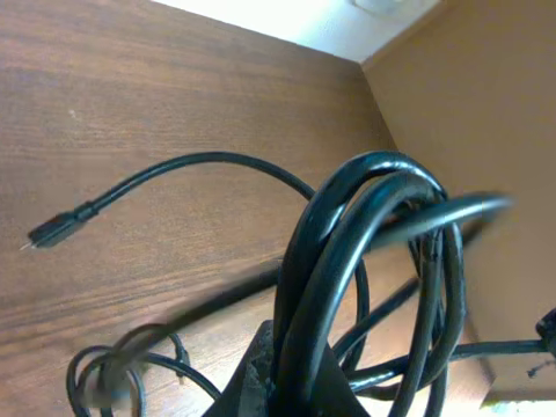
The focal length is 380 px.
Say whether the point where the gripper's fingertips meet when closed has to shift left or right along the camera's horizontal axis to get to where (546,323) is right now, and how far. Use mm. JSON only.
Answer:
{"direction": "right", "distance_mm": 111}

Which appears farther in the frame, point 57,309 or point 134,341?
point 134,341

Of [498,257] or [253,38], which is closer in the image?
[253,38]

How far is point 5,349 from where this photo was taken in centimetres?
29.9

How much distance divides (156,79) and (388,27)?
1.884 ft

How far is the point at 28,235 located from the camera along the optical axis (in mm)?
338

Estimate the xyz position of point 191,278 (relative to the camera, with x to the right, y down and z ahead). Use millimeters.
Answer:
(-95, 78, 423)

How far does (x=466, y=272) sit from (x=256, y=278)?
575mm

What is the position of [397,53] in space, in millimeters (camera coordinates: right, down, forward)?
(291, -374, 894)

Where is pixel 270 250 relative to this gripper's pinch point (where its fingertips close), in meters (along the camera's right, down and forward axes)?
(-0.014, 0.023, 0.417)

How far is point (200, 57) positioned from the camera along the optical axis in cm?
56.9

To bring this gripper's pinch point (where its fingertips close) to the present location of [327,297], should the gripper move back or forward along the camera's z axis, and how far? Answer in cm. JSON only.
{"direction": "back", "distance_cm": 2.5}

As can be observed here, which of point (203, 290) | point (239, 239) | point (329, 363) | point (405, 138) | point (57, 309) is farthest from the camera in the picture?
point (405, 138)

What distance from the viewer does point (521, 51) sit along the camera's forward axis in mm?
717

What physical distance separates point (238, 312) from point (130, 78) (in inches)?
12.40

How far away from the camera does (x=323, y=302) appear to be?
70 millimetres

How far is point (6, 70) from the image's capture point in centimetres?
38.2

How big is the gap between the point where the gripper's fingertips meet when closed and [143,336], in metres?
0.316

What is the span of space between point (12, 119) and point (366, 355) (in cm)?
52.8

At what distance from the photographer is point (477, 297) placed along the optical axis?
2.667 ft

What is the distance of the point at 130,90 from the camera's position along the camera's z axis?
46.6 centimetres

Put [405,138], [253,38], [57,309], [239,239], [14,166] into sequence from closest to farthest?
[57,309], [14,166], [239,239], [253,38], [405,138]

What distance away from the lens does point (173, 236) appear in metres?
0.428

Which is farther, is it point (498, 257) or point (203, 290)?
point (498, 257)

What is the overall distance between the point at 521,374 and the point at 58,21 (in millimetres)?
1011

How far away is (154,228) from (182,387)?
0.165 meters

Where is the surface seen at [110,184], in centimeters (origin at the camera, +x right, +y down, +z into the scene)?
(-17.6, -2.5, 40.5)
